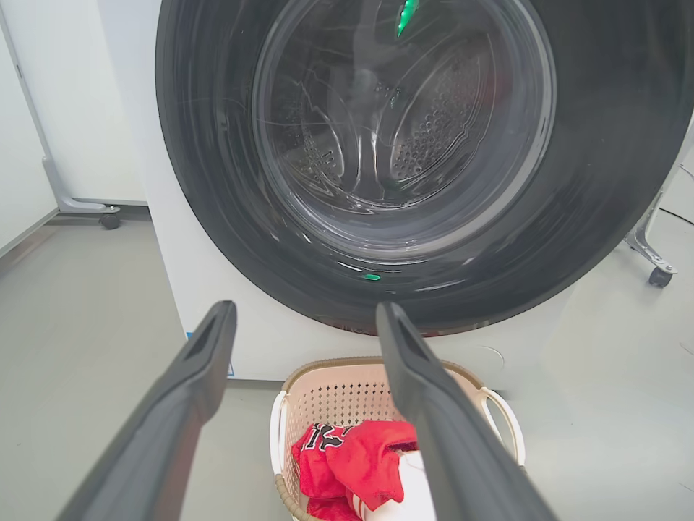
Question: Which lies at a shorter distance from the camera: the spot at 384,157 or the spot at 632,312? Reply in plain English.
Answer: Checking the spot at 384,157 against the spot at 632,312, the one with less depth is the spot at 384,157.

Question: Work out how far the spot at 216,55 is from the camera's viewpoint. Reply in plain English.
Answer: By my estimate, the spot at 216,55 is 326 mm from the camera.

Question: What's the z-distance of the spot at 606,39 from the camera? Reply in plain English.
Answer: Looking through the camera, the spot at 606,39 is about 303 mm away.

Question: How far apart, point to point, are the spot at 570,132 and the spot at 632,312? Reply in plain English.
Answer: Going straight from the spot at 570,132 to the spot at 632,312 covers 751 mm.

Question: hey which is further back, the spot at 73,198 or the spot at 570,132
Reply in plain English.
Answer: Of the spot at 73,198 and the spot at 570,132, the more distant from the viewpoint is the spot at 73,198.

